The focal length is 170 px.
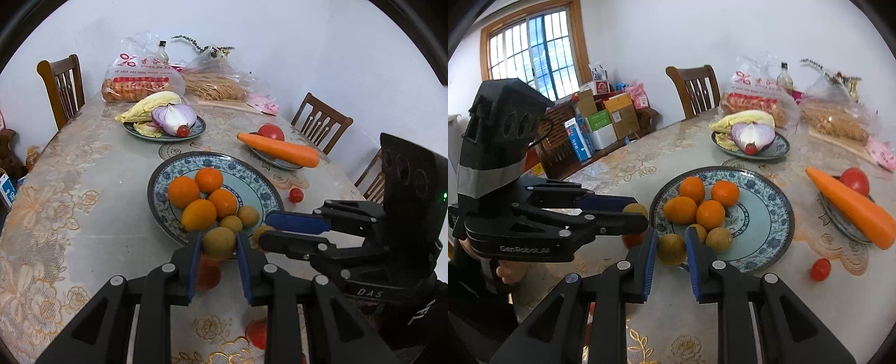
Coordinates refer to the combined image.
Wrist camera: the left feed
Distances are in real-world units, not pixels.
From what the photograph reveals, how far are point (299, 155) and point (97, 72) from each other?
1.172m

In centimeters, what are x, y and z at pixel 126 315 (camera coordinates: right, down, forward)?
(-4.0, 5.6, 5.4)

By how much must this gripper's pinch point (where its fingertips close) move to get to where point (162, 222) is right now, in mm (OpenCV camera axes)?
(-53, -5, 29)

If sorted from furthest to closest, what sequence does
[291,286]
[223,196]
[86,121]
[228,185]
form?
[86,121] > [228,185] > [223,196] > [291,286]

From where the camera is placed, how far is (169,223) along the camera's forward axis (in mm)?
169

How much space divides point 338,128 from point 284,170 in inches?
35.26

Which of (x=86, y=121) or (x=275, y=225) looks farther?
(x=86, y=121)

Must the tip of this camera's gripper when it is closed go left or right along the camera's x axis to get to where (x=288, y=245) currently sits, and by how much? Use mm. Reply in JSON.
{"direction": "right", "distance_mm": 51}

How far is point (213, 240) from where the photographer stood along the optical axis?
0.113m

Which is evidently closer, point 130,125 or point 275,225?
point 275,225

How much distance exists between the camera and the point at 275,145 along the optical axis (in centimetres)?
30.9

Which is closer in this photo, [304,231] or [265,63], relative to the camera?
[304,231]

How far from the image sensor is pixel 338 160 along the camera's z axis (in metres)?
1.076

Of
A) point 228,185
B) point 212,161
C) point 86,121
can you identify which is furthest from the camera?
point 86,121

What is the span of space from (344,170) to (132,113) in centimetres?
137.1

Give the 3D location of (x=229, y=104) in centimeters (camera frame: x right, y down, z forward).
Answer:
(4.6, -31.9, 57.3)

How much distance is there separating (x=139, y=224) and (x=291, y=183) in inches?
10.61

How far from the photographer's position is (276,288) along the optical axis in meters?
0.063

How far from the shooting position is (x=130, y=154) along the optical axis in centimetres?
25.0

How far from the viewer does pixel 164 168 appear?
0.220m

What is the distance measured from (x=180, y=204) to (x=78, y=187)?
0.149m

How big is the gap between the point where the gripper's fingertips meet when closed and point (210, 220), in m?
0.038

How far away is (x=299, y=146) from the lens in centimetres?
31.3

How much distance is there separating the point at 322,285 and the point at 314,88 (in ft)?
5.527

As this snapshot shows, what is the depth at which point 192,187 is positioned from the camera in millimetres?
182

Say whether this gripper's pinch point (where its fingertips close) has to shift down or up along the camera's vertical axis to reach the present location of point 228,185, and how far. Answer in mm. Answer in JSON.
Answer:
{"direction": "up", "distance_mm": 43}

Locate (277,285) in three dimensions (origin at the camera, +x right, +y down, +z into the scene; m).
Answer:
(0.027, 0.042, 0.065)
